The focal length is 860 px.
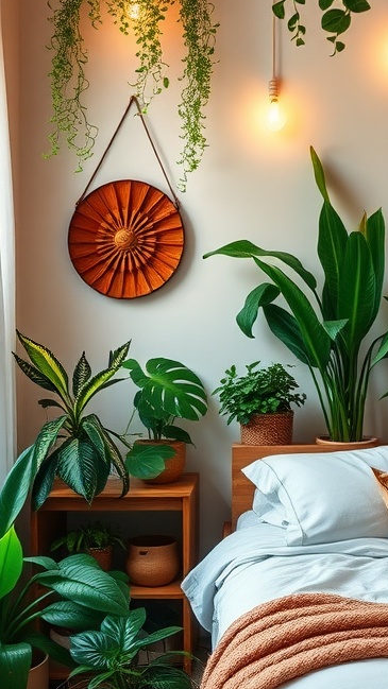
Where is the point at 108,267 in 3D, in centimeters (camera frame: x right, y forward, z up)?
(-34, 345, 31)

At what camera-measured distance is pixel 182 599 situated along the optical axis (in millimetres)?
3047

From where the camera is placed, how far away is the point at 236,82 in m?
3.45

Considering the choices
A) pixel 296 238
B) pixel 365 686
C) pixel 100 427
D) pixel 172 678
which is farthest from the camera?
pixel 296 238

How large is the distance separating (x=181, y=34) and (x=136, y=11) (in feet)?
0.71

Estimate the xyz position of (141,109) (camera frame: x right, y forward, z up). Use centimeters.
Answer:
(-20, 345, 93)

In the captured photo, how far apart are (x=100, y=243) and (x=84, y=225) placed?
10 centimetres

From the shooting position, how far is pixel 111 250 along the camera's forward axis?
345 cm

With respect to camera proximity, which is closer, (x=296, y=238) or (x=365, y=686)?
(x=365, y=686)

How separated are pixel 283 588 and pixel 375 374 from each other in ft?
4.94

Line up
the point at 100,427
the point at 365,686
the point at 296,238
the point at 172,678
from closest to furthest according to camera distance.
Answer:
the point at 365,686 < the point at 172,678 < the point at 100,427 < the point at 296,238

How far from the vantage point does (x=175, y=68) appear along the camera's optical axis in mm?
3467

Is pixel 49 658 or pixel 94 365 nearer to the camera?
pixel 49 658

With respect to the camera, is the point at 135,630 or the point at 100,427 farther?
the point at 100,427

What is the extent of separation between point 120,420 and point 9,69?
4.68 feet

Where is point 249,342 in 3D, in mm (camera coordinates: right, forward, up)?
(222, 3449, 8)

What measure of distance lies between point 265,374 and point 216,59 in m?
1.28

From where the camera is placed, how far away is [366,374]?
3.32 metres

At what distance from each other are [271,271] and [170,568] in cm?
113

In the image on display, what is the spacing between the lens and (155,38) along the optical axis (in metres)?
3.40

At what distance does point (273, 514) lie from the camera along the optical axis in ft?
9.34

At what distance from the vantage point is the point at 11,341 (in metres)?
3.03

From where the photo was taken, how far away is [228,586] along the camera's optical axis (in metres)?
2.37
